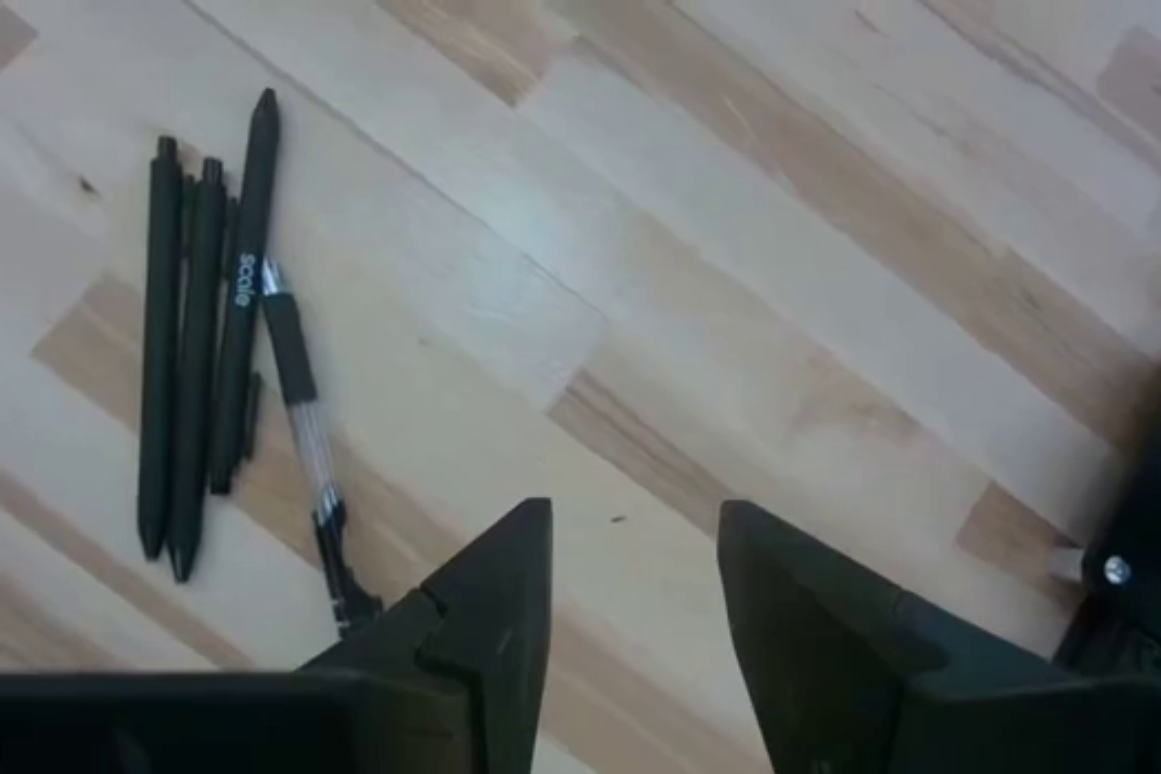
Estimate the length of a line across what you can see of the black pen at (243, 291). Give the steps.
Physical size ≈ 14.4 cm
Endpoints: (224, 492), (264, 91)
Size in the image = √((264 − 224)² + (492 − 91)²) = 403 px
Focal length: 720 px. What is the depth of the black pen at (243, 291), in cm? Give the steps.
Depth = focal length × physical size / size in the image = 720 × 14.4 / 403 = 25.7 cm
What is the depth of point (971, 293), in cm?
29.4
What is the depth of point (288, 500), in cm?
24.8
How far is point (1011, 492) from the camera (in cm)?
28.6
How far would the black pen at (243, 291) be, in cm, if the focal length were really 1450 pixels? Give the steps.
Depth = focal length × physical size / size in the image = 1450 × 14.4 / 403 = 51.8 cm
